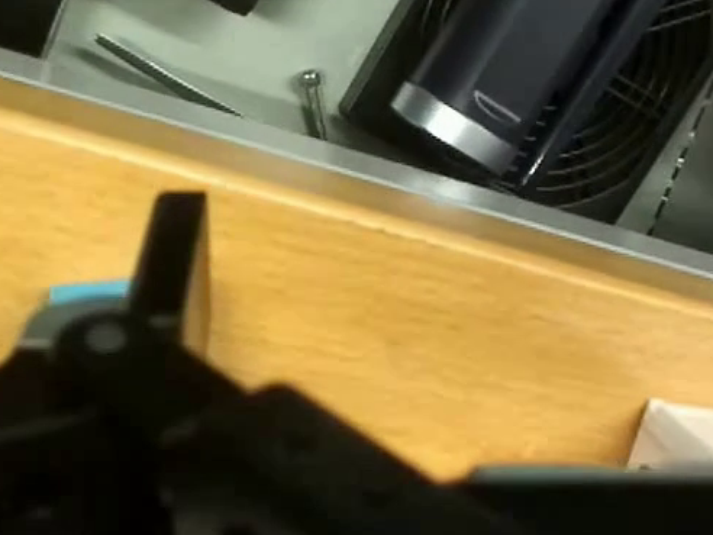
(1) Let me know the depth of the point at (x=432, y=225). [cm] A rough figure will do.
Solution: 28 cm
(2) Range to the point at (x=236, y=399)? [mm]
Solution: 97 mm
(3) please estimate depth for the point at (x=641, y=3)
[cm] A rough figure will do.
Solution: 34 cm
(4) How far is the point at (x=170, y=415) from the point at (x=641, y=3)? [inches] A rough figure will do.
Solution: 11 in
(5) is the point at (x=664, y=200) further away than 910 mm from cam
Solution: No
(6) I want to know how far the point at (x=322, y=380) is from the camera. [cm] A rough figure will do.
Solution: 28 cm
